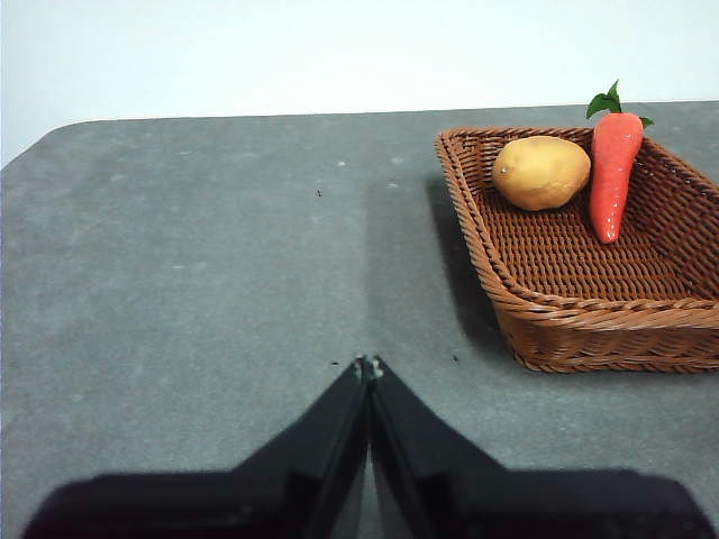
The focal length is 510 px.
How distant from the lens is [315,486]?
7.0 centimetres

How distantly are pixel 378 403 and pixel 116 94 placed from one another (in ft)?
2.404

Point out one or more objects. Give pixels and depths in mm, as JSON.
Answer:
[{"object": "basket", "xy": [584, 320], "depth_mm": 253}]

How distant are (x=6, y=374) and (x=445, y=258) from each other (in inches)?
11.87

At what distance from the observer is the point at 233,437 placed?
0.859 ft

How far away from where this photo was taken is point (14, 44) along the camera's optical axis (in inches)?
25.49

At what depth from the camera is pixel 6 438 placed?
26.0cm

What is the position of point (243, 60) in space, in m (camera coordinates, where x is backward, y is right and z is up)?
(-0.688, -0.168, 0.283)

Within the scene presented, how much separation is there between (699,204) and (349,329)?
27.1 cm

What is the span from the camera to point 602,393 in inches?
11.29

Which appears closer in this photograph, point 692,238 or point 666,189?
point 692,238

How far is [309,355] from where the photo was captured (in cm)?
31.3

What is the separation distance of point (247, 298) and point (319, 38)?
18.17 inches

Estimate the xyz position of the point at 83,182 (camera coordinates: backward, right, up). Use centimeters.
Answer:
(-52.7, -29.2, 9.0)

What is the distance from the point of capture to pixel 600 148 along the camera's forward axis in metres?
0.444

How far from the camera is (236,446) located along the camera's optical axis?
257mm

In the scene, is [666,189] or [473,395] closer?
[473,395]

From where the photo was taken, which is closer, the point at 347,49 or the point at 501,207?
the point at 501,207
